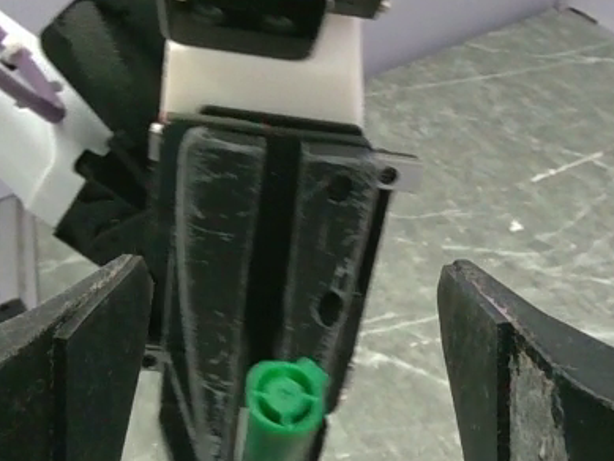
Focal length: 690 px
Q1. I'd like the distance from the camera to the spot at pixel <373, 2>.
A1. 7.0 in

Q2. Tell me how far into the scene the spot at pixel <507, 174> sits, measured from the camera.
A2. 26.4 in

Q3. What depth does the camera see the spot at pixel <401, 417> at?
A3. 19.8 in

Q4. Taking depth into account, what's the distance between the spot at pixel <122, 431> and the spot at pixel <423, 430>?
A4. 15.5 in

Q5. Okay, the spot at pixel <423, 430> versus the spot at pixel <122, 431>: which one's closer to the camera?
A5. the spot at pixel <122, 431>

Q6. What's the depth of the spot at pixel <501, 346> in this frame?
A6. 3.8 in

Q7. Could you work out the distance between the spot at pixel <373, 2> and the spot at pixel <501, 346>?
A7. 4.4 in

